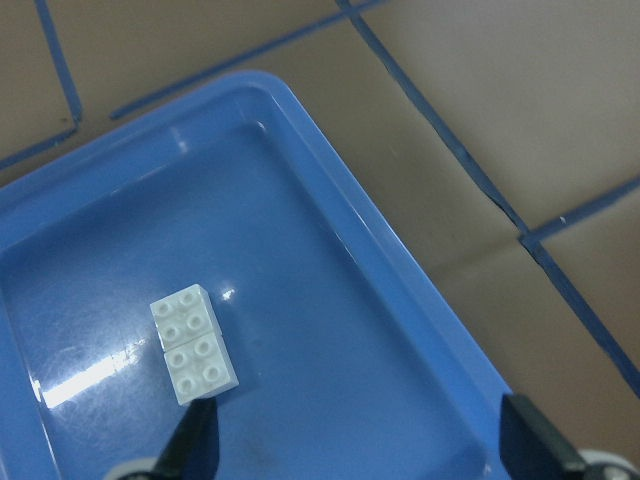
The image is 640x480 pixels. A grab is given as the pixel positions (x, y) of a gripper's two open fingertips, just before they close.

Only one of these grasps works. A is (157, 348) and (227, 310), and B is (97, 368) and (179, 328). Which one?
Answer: A

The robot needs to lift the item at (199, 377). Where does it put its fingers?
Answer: [[155, 364], [239, 327]]

